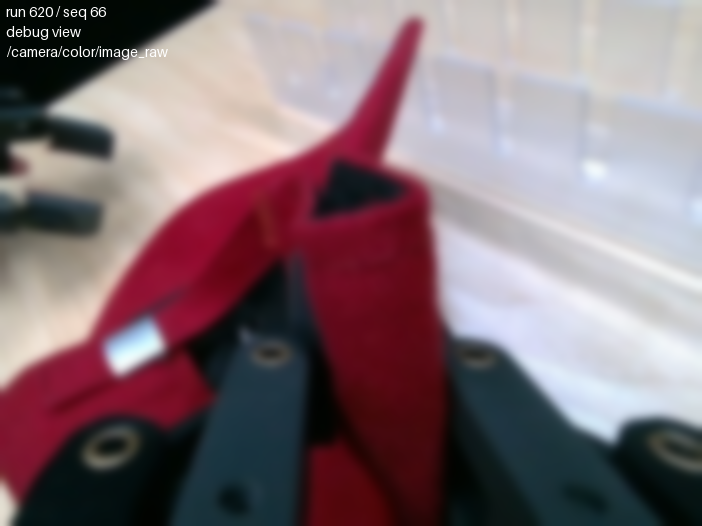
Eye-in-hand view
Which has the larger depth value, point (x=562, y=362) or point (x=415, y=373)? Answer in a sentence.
It would be point (x=562, y=362).

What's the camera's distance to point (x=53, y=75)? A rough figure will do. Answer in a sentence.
It's roughly 0.64 metres from the lens.

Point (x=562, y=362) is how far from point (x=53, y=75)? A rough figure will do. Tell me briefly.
Looks like 0.74 metres.

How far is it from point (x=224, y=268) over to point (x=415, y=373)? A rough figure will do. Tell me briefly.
Roughly 0.15 metres in a straight line.

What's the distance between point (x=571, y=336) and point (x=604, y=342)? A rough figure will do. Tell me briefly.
0.01 metres

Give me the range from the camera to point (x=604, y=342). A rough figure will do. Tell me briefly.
About 0.19 metres from the camera.

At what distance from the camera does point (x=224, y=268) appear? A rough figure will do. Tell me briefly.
Close to 0.21 metres.

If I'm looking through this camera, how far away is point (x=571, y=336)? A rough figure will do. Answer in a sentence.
That's 0.19 metres.

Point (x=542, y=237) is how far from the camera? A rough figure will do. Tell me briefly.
0.22 metres from the camera.

